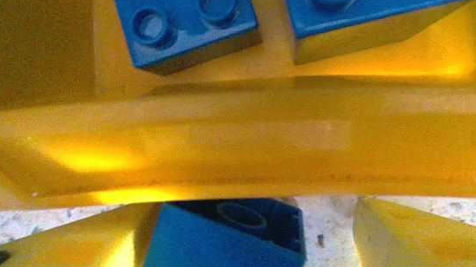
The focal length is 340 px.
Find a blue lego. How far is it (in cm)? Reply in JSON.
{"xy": [215, 248], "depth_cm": 6.9}
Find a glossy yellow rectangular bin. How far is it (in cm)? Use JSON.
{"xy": [422, 114], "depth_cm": 5.2}
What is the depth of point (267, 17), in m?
0.097
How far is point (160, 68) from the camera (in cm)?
8.8
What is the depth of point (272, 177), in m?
0.064
